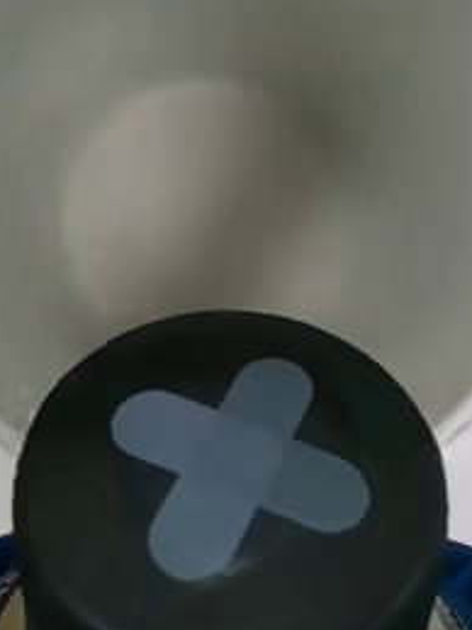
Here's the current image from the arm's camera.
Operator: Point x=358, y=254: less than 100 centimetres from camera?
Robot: yep
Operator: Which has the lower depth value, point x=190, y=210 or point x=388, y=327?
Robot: point x=388, y=327
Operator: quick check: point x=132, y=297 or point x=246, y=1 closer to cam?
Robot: point x=246, y=1
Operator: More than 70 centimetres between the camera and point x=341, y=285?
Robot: nope
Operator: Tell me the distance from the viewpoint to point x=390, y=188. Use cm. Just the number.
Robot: 43.8
